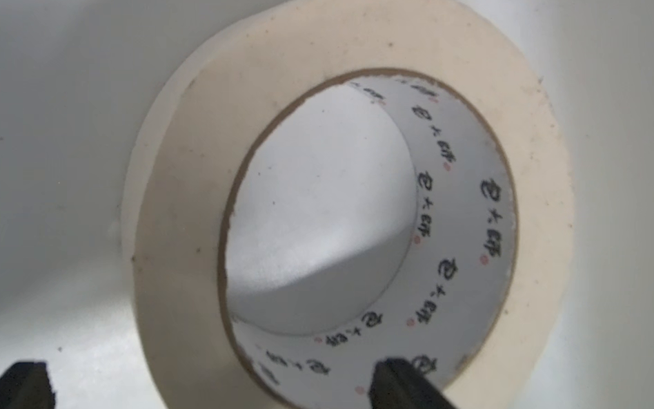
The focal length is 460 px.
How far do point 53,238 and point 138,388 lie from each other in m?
0.048

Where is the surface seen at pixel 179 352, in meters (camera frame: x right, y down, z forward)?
(-0.032, 0.029, 0.100)

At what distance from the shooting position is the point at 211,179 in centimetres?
9.4

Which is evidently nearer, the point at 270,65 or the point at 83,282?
the point at 270,65

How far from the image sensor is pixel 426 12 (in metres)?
0.109

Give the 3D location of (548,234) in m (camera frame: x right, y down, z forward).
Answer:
(0.053, 0.005, 0.138)

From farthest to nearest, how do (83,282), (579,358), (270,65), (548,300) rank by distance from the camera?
1. (579,358)
2. (548,300)
3. (83,282)
4. (270,65)

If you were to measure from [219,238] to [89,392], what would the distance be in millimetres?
68

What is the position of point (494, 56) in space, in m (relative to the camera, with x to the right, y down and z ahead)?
(0.038, -0.034, 0.120)

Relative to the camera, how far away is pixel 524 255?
0.445 ft

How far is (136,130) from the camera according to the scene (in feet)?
0.380

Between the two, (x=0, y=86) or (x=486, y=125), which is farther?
(x=486, y=125)

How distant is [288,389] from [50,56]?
0.320ft

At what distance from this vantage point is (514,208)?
0.132 m

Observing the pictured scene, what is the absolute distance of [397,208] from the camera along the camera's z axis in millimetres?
158

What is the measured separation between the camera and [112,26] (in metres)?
0.106

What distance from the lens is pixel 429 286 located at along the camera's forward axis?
0.152m

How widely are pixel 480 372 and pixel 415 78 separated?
71mm

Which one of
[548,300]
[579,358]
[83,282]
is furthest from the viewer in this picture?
[579,358]

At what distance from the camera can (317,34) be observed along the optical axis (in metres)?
0.098

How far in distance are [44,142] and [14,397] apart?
0.058 metres

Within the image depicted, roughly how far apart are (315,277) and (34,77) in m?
0.098

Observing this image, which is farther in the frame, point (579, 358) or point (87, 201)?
point (579, 358)
